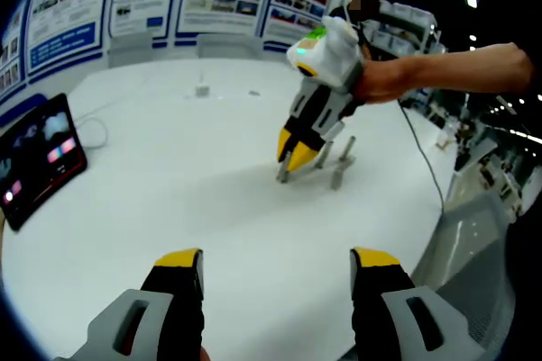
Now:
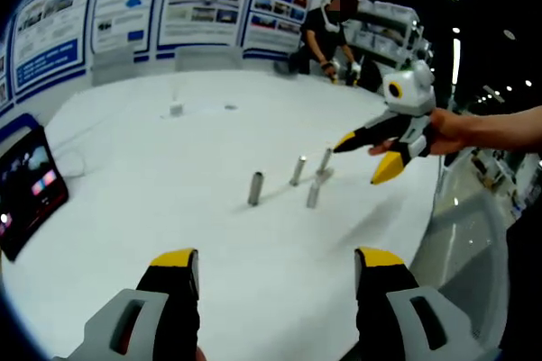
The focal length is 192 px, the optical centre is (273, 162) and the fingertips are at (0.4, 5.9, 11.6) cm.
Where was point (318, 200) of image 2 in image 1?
[341, 184]
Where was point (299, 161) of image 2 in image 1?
[327, 143]
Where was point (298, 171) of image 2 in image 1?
[323, 154]
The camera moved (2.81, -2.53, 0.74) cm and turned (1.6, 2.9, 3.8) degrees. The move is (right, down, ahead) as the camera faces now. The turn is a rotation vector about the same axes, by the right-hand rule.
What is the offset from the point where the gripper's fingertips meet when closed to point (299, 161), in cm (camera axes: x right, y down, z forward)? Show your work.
In image 1: (327, 143)
Lens distortion: too large to triangulate
Depth by eye ≈ 30.4 cm
Right of the camera = (x - centre x) · depth / focal length = (299 - 273) · 30.4 / 192 = 4.1 cm
Down from the camera = (y - centre y) · depth / focal length = (161 - 162) · 30.4 / 192 = -0.2 cm
From the fingertips = (right, down, depth) - fingertips = (4.1, -0.2, 30.4) - (0.4, 5.9, 11.6) = (3.7, -6.1, 18.8) cm
If I closed now, would that point be between the fingertips? no
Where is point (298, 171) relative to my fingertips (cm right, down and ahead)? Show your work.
In image 1: (323, 154)
Lens distortion: too large to triangulate
Depth by eye ≈ 31.4 cm
Right of the camera ≈ 4.0 cm
Down from the camera ≈ 1.6 cm
From the fingertips = (right, down, depth) - fingertips = (4.0, 1.6, 31.4) - (0.4, 5.9, 11.6) = (3.6, -4.3, 19.8) cm
If I closed now, would that point be between the fingertips? no
